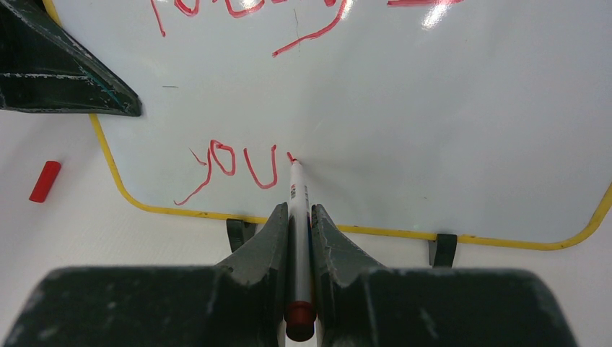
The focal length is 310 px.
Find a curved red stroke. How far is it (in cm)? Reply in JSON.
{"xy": [262, 186], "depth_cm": 23.8}
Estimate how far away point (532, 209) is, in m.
0.207
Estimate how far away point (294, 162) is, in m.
0.218
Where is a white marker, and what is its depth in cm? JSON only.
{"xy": [300, 314], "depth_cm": 8.3}
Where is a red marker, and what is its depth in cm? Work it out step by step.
Pixel: (52, 168)
Opposite edges: (36, 202), (55, 161)
Span in the image = √((55 - 36)² + (202 - 161)²) = 45 px
Real span ≈ 4.4 cm
Distance from the camera = focal length · real span / span in the image = 310 · 4.4 / 45 = 30.3 cm
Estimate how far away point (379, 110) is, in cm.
19.4
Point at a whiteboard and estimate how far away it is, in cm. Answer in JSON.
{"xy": [434, 104], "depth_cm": 18.6}
